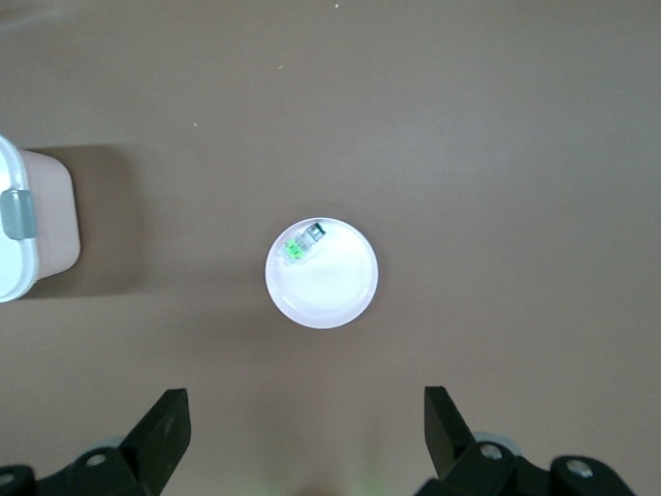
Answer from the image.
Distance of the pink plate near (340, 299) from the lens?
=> About 26.5 in.
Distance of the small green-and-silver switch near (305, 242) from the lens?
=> About 25.4 in.
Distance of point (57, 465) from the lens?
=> About 29.3 in.
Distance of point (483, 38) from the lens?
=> About 24.4 in.
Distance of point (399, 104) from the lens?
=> About 25.1 in.
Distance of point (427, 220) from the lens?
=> About 25.9 in.
